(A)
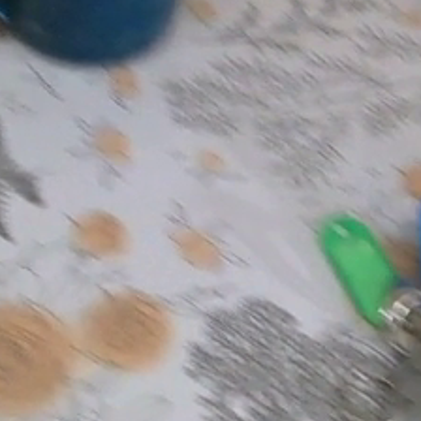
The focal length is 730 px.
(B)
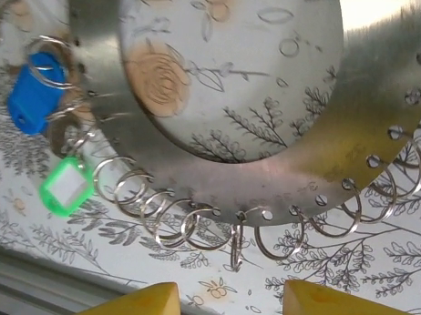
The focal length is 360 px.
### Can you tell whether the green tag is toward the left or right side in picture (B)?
left

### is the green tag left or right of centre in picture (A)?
right

